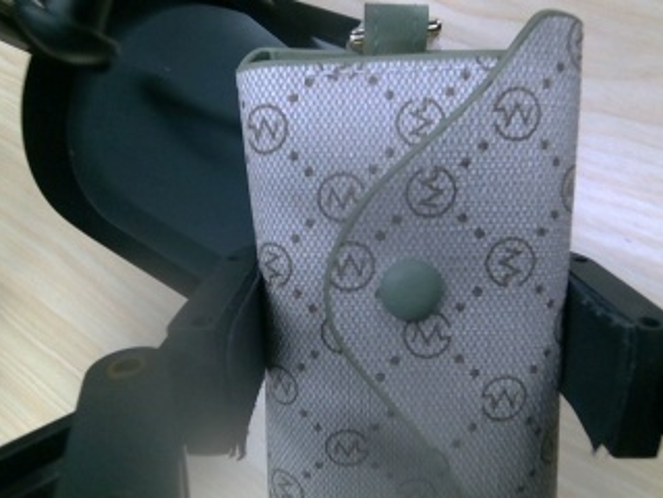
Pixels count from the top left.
> Looking at this photo, what's the depth of the spot at (282, 409)?
approximately 0.084 m
> Compute the depth of the grey patterned pouch at (421, 258) in camera coordinates.
approximately 0.072 m
> Estimate the real-world distance between the spot at (282, 409) and the grey patterned pouch at (421, 258).
approximately 0.038 m
> I want the depth gap: how far behind the spot at (481, 438) is the spot at (313, 32)?
approximately 0.157 m
> Which of the spot at (535, 362) or the spot at (135, 162) is the shorter distance from the camera?
the spot at (535, 362)
> how far away is the spot at (185, 270) from the spot at (481, 438)
approximately 0.217 m
